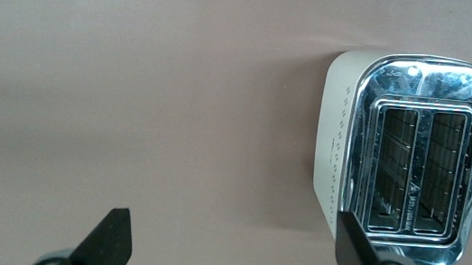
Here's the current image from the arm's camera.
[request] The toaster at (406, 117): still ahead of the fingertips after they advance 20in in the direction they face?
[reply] No
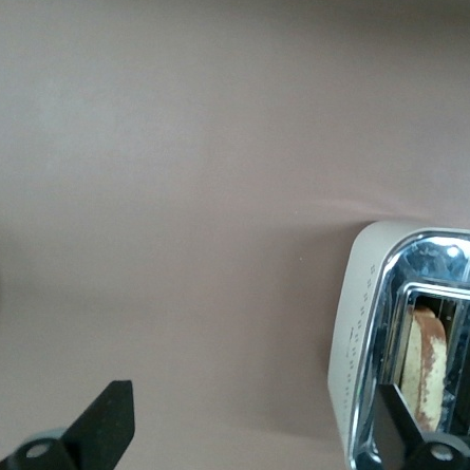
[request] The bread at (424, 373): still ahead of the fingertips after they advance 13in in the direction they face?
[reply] No
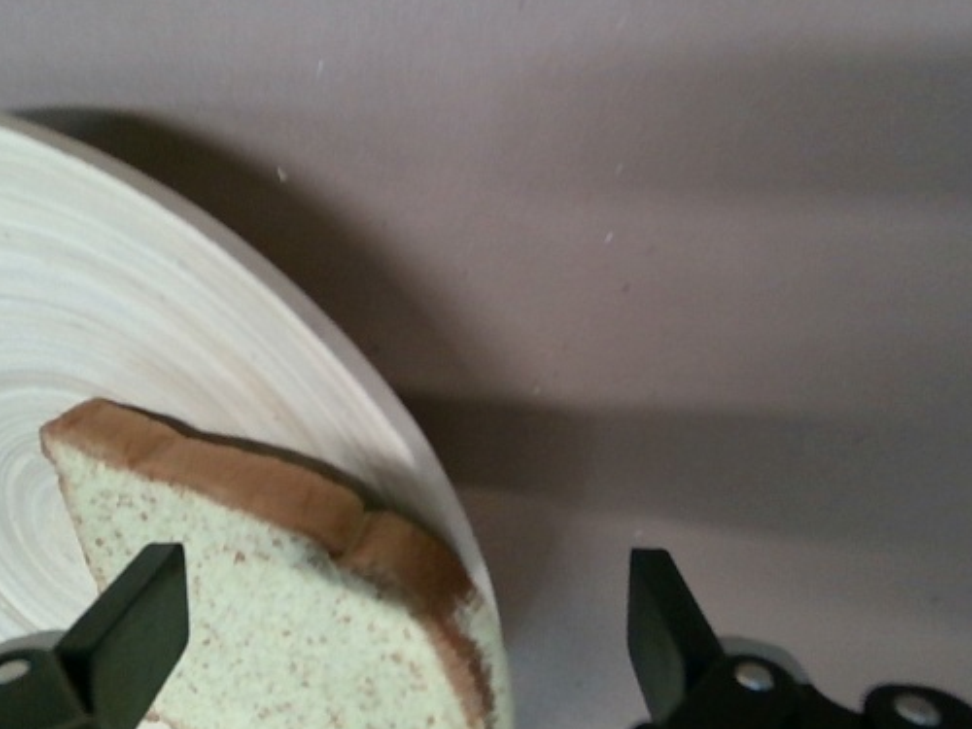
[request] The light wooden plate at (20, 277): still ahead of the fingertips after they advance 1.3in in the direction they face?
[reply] Yes
